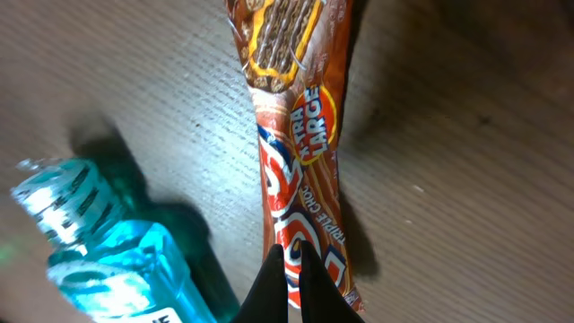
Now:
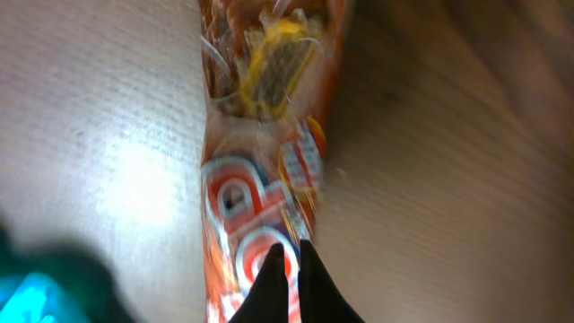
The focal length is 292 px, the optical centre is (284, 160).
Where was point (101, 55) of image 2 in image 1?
[220, 66]
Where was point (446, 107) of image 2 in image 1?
[557, 139]
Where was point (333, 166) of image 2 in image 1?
[410, 183]
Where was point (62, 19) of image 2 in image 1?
[196, 37]
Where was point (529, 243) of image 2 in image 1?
out of view
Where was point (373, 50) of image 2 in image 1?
[472, 74]
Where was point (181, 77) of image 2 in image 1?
hidden
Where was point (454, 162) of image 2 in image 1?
[558, 201]
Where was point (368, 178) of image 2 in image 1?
[446, 199]
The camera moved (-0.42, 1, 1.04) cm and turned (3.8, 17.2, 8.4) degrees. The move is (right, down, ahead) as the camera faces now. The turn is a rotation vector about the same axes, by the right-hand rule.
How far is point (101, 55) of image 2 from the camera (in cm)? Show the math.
Match in image 1: (220, 66)
Lens distortion: small
Corrected for the turn = (220, 66) rotated by (-3.8, -17.2, -8.4) degrees = (107, 95)
Shift in y = 95 − 55 = 40 px
Pixels from centre = 95 − 160 = -65 px
Depth = (focal length × move down − pixels from centre × move ahead) ÷ shift = (292 × 1 − (-65) × 1.04) ÷ 40 = (292 − (-67.6)) ÷ 40 = 359.6 ÷ 40 = 9.0 cm
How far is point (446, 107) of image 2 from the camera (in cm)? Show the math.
Match in image 1: (557, 139)
Lens distortion: small
Corrected for the turn = (557, 139) rotated by (-3.8, -17.2, -8.4) degrees = (422, 134)
Shift in y = 134 − 107 = 27 px
Pixels from centre = 134 − 160 = -26 px
Depth = (focal length × move down − pixels from centre × move ahead) ÷ shift = (292 × 1 − (-26) × 1.04) ÷ 27 = (292 − (-27.04)) ÷ 27 = 319.04 ÷ 27 = 11.8 cm
